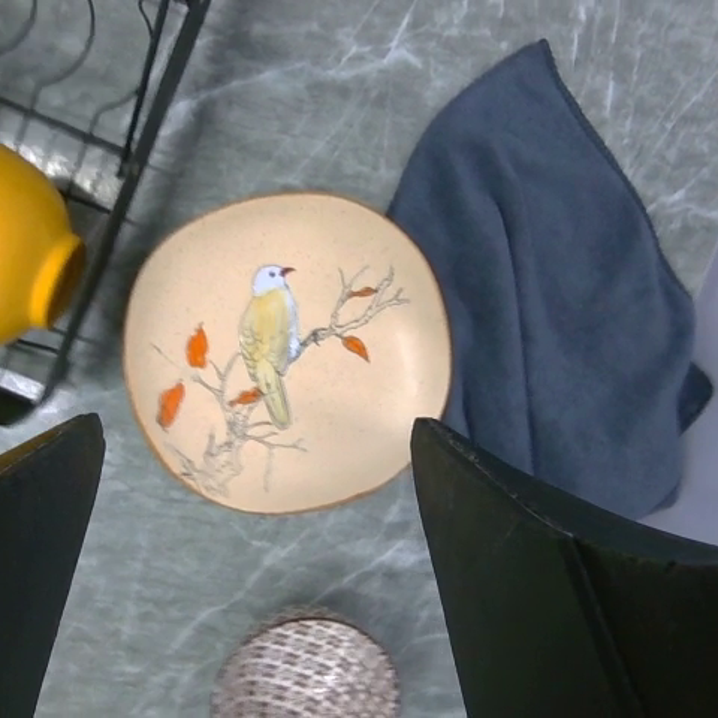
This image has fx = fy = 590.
<question>Width of the blue cloth please.
(A) 0.21 metres
(B) 0.15 metres</question>
<answer>(B)</answer>
<question>narrower than 0.1 metres, the cream bird plate at (287, 332)?
(A) Yes
(B) No</question>
<answer>(B)</answer>
<question>Kindly provide the distance between the cream bird plate at (287, 332) and the blue cloth at (578, 382).
(A) 1.26 metres
(B) 0.20 metres
(C) 0.37 metres
(D) 0.68 metres</question>
<answer>(B)</answer>
<question>Please report the distance between the lens and the blue cloth.
(A) 0.18 metres
(B) 0.39 metres</question>
<answer>(B)</answer>
